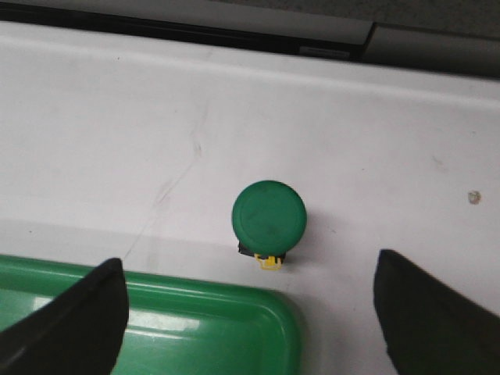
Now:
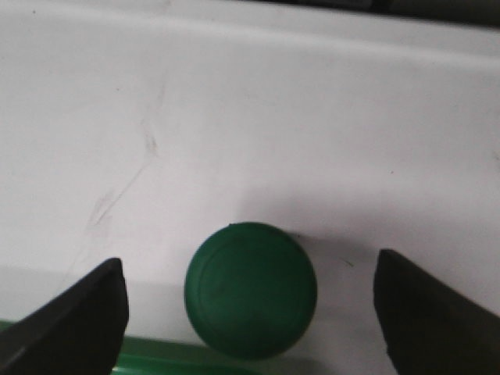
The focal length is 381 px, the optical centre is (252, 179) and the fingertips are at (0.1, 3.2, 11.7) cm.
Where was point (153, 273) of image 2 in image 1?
[200, 235]
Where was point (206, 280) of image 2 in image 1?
[244, 210]
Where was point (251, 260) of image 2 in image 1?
[269, 199]
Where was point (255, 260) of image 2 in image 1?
[272, 199]
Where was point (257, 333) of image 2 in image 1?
[272, 238]
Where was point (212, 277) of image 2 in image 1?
[248, 209]
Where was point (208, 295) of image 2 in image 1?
[245, 218]
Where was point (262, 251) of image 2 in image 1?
[276, 195]
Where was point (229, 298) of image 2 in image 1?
[257, 220]
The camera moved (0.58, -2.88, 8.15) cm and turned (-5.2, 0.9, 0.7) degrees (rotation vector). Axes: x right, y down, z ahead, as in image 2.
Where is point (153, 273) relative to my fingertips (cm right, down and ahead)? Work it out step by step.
Same point in image 1: (200, 235)
Lens distortion: small
With the camera's turn undone = (200, 235) rotated by (5.2, -0.9, -0.7) degrees = (195, 201)
Disparity in y = 201 - 273 = -72 px
Pixels from centre = 201 - 179 = 22 px
Depth = (focal length * move down - pixels from centre * move ahead) / disparity = (381 * (-2.88) - 22 * 8.15) / (-72) = (-1097.28 - 179.3) / (-72) = -1276.58 / (-72) = 17.7 cm
Right of the camera = (x - centre x) * depth / focal length = (153 - 252) * 17.7 / 381 = -4.6 cm
Down from the camera = (y - centre y) * depth / focal length = (273 - 179) * 17.7 / 381 = 4.4 cm
Offset = (right, down, depth) - fingertips = (-4.6, 4.4, 17.7) - (0.1, 3.2, 11.7) = (-4.7, 1.2, 6.0) cm
Between the fingers? no
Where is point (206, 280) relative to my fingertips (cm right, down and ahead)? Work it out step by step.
Same point in image 1: (244, 210)
Lens distortion: small
With the camera's turn undone = (244, 210) rotated by (5.2, -0.9, -0.7) degrees = (238, 175)
Disparity in y = 175 - 280 = -105 px
Pixels from centre = 175 - 179 = -4 px
Depth = (focal length * move down - pixels from centre * move ahead) / disparity = (381 * (-2.88) - (-4) * 8.15) / (-105) = (-1097.28 - (-32.6)) / (-105) = -1064.68 / (-105) = 10.1 cm
Right of the camera = (x - centre x) * depth / focal length = (206 - 252) * 10.1 / 381 = -1.2 cm
Down from the camera = (y - centre y) * depth / focal length = (280 - 179) * 10.1 / 381 = 2.7 cm
Offset = (right, down, depth) - fingertips = (-1.2, 2.7, 10.1) - (0.1, 3.2, 11.7) = (-1.3, -0.5, -1.6) cm
Between the fingers? maybe
